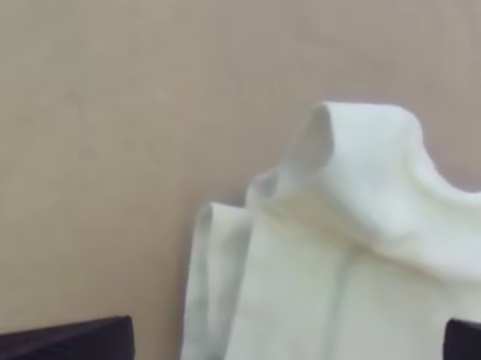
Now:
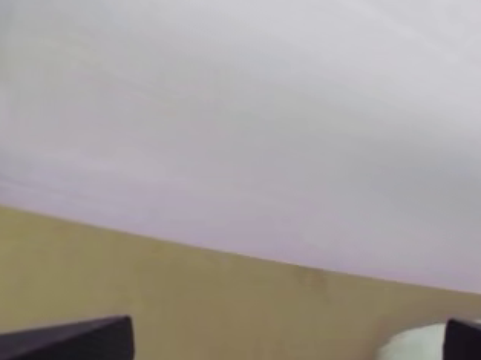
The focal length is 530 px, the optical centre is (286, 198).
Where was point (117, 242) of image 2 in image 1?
out of view
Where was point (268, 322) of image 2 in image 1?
out of view
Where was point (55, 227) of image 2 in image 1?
out of view
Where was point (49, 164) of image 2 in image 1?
out of view
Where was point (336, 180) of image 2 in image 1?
out of view
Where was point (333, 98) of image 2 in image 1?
out of view
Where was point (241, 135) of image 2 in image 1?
out of view
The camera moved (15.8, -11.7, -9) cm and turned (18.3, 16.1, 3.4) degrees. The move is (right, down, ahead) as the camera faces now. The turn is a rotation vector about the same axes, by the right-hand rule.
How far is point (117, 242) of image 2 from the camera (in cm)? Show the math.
Match in image 1: out of view, so can't triangulate
Depth: about 46.5 cm
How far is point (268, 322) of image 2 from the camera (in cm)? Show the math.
Match in image 1: out of view, so can't triangulate
Depth: about 50.6 cm
